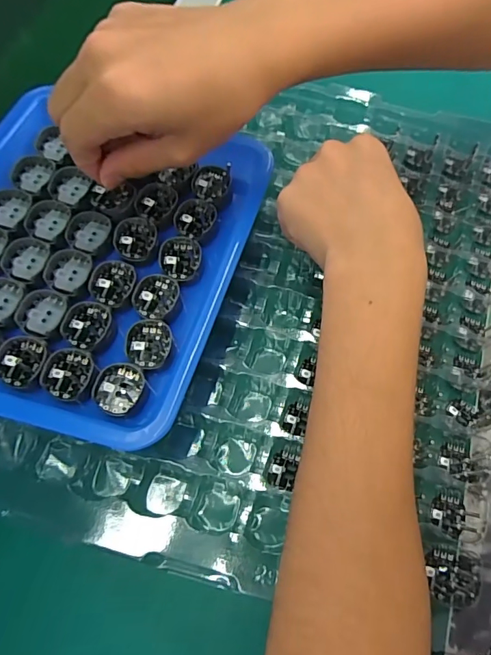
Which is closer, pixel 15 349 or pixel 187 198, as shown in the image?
pixel 15 349

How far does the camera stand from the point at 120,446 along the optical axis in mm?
221

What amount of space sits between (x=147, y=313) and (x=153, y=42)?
0.133 metres

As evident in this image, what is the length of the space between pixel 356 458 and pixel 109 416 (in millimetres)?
131

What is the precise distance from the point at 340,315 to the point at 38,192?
0.218m

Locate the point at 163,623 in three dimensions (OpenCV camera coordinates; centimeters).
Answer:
(-4.3, 15.9, 22.9)

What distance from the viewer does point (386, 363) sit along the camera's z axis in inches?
7.37

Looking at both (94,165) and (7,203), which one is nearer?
(94,165)

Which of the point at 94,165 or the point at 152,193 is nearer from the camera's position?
the point at 94,165

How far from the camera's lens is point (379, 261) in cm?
20.3

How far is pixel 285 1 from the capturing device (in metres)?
0.229

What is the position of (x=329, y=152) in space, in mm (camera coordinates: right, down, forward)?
(49, -97, 248)

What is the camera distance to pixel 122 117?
0.222 m

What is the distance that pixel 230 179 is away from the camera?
0.305 metres

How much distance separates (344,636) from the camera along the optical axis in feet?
0.479

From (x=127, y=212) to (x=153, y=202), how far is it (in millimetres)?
18

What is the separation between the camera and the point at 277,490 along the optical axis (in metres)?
0.245

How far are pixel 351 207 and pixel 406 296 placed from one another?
0.059 meters

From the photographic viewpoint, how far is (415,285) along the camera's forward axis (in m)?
0.199

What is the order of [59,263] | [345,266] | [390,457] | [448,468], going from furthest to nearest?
[59,263] → [448,468] → [345,266] → [390,457]

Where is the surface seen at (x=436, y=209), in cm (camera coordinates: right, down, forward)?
(14.7, -8.9, 32.3)

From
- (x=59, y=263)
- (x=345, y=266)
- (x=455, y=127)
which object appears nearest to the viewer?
(x=345, y=266)

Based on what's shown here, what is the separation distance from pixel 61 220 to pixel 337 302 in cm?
19.2
